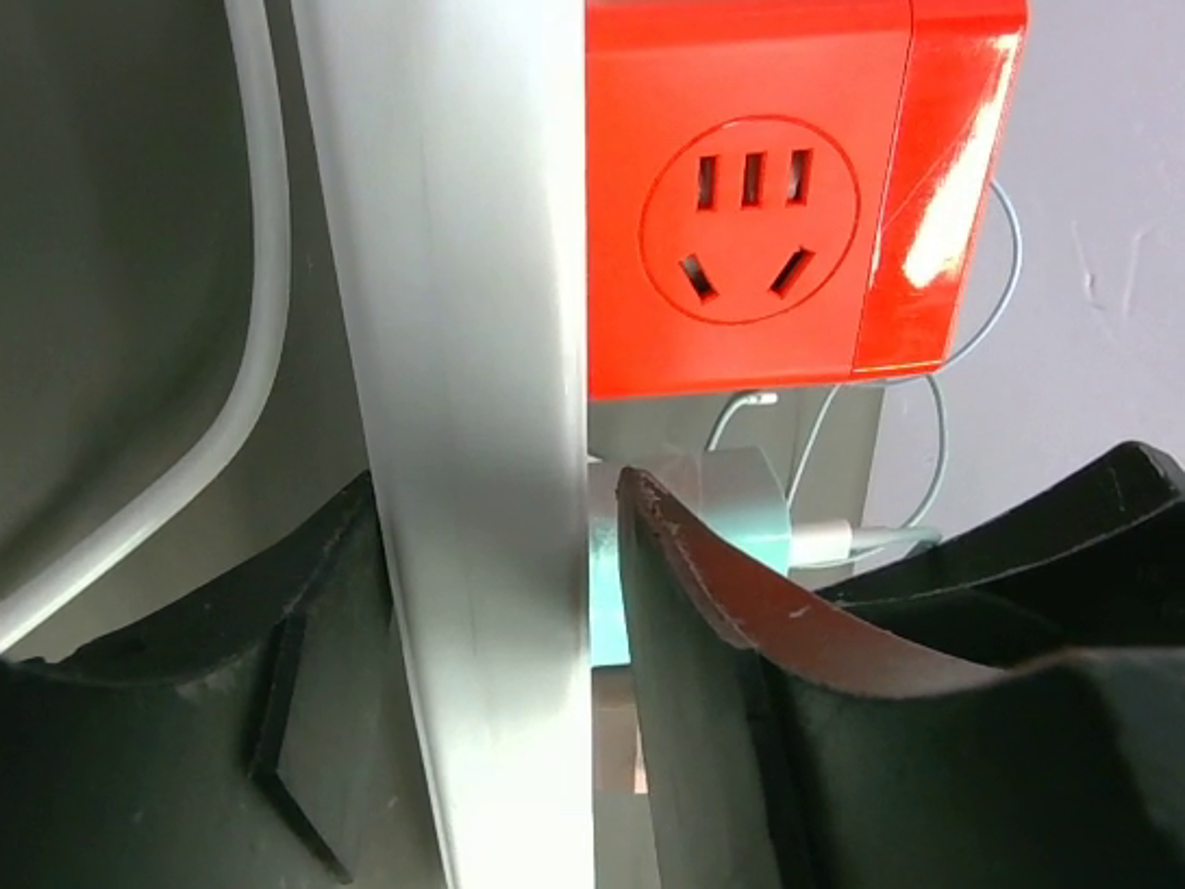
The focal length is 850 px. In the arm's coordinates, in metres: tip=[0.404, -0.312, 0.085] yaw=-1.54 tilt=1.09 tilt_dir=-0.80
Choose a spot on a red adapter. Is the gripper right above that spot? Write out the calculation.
Red adapter: pixel (796, 107)
Where the gripper would land: (269, 429)
Error right in the image ≈ 0.010 m
Error up in the image ≈ 0.063 m
Image right, in the arm's axes = (cos(yaw), sin(yaw)) = (cos(-1.54), sin(-1.54)) = (0.031, -1.000)
Image up, in the arm's axes = (-sin(yaw), cos(yaw)) = (1.000, 0.031)
Move = error right * image right + error up * image up = 0.010 * (0.031, -1.000) + 0.063 * (1.000, 0.031) = (0.063, -0.008) m
Goal = tip + move = (0.404, -0.312) + (0.063, -0.008) = (0.467, -0.320) m
Distance to move = sqrt(0.063^2 + (-0.008)^2) = 0.064 m
Lined up (within 0.02 m)? 0.064 >= 0.02, so no
